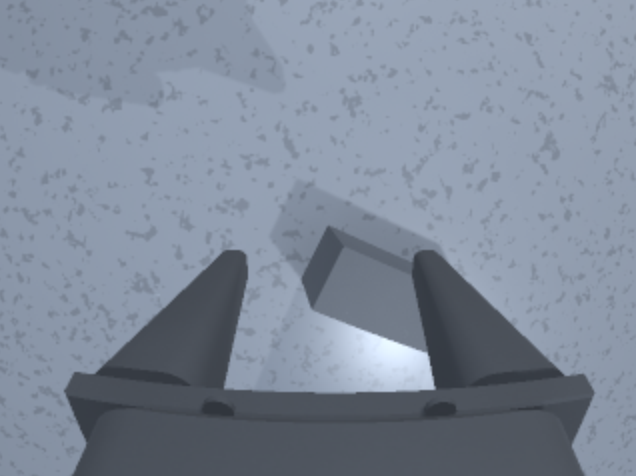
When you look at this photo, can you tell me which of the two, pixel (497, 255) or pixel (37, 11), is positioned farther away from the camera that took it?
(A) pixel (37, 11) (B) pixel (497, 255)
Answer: B
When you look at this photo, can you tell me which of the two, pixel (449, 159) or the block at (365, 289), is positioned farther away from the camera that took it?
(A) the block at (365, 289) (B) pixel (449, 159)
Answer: B
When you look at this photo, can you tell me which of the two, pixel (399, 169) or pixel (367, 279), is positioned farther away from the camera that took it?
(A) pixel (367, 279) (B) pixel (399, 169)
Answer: B
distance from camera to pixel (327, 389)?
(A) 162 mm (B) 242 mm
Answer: B
